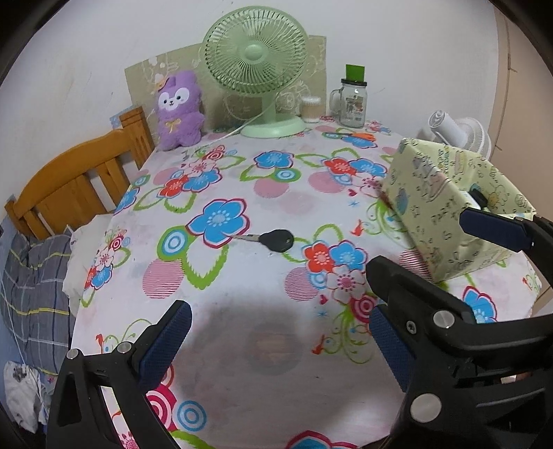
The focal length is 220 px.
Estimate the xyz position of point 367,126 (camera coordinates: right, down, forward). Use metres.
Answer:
(0.268, -0.297, 0.550)

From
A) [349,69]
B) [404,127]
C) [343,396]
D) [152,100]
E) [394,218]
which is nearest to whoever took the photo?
[343,396]

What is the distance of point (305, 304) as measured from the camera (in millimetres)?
182

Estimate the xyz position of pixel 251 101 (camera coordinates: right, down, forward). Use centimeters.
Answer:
(-7.6, -36.8, 56.5)

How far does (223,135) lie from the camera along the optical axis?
528 mm

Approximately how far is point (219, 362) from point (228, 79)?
18.49 inches

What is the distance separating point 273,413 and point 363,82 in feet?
2.163

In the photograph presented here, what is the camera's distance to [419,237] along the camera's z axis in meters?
0.203

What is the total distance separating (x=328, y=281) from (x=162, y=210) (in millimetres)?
267

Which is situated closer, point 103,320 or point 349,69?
point 103,320

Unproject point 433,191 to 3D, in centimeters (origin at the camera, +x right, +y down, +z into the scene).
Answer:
(15.7, -3.7, 17.1)

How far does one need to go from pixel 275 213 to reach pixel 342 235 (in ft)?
0.293

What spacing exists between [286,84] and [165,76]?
0.365 metres

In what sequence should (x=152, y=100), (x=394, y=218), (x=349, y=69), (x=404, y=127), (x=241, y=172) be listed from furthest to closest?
(x=404, y=127), (x=152, y=100), (x=349, y=69), (x=241, y=172), (x=394, y=218)

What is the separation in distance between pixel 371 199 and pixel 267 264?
18.1cm

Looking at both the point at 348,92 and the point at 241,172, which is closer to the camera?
the point at 241,172

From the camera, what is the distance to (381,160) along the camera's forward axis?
0.380m

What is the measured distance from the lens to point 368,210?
271mm

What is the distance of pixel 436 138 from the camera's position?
632 mm

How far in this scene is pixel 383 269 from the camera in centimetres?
7.9

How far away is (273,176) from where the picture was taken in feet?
1.136

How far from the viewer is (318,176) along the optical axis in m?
0.337

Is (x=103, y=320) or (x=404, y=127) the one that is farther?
(x=404, y=127)
